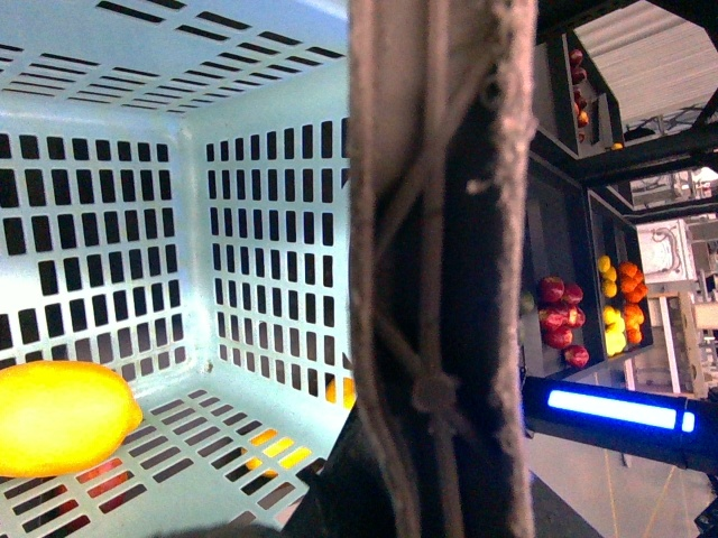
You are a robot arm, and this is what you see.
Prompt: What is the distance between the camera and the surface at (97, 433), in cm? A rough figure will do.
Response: 23cm.

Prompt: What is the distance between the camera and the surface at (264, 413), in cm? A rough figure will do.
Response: 31cm.

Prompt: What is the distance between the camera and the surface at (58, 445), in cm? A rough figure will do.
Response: 22cm.

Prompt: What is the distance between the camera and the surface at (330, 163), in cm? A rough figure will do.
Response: 26cm.

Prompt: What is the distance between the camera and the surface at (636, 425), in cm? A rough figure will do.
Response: 37cm.

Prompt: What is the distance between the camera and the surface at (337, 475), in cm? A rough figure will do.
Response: 6cm.

